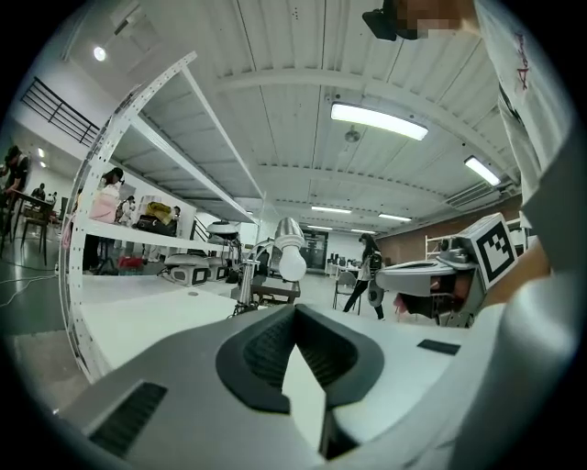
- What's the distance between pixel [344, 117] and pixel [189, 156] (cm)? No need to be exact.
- 165 centimeters
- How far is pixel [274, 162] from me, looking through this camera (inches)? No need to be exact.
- 106 inches
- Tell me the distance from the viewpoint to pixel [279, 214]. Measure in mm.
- 5050 millimeters
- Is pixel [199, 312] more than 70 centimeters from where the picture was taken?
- no
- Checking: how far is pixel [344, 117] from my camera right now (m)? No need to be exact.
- 1.16 meters
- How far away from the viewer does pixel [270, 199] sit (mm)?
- 4493 millimeters
